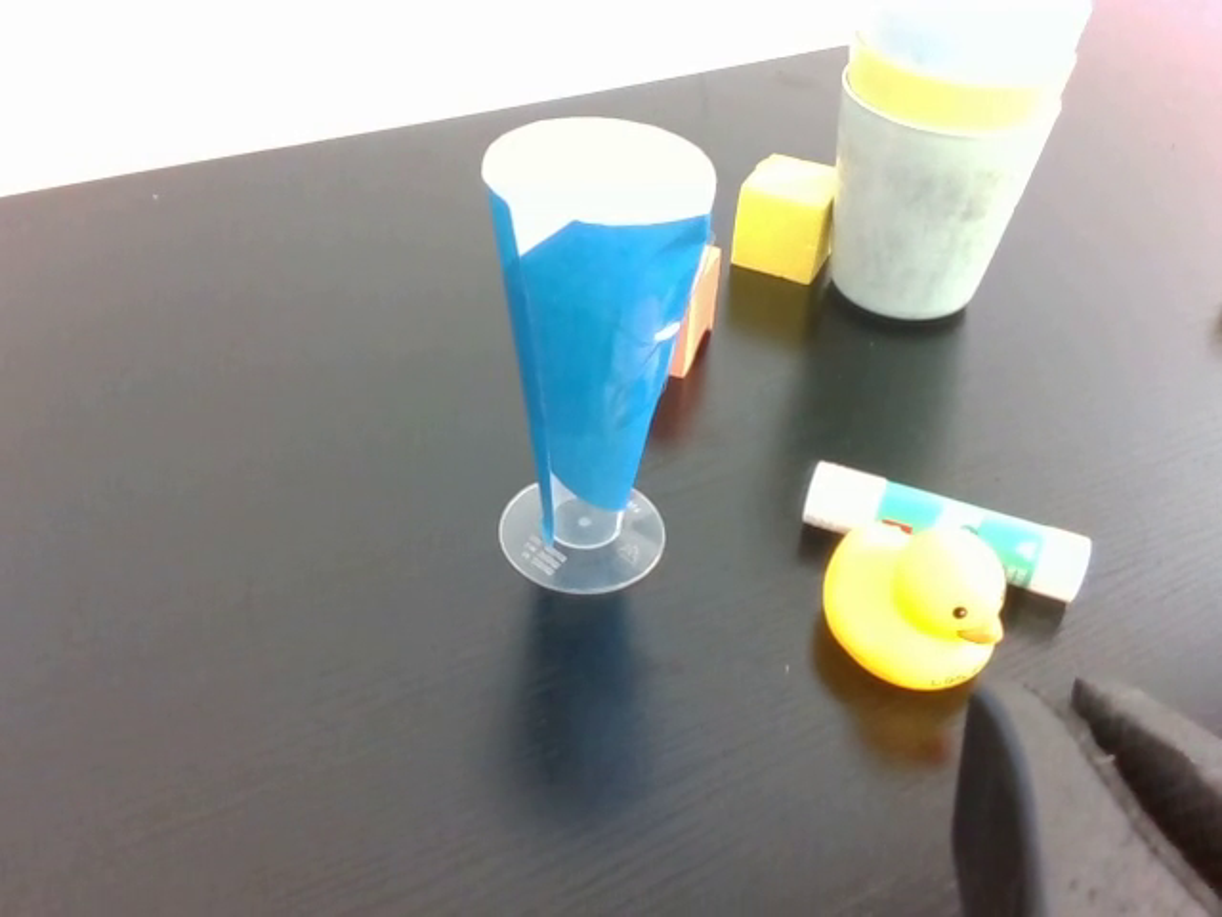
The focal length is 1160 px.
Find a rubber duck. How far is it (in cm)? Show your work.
Position in the image: (913, 604)
Edges: (826, 603), (1000, 612)
Size in pixels = √((1000 - 826)² + (612 - 603)²) = 174 px
Physical size ≈ 4.9 cm
Distance from the camera = focal length · physical size / size in pixels = 1160 · 4.9 / 174 = 32.7 cm
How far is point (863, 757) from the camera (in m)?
0.312
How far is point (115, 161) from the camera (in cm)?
56.3
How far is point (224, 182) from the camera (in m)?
0.554
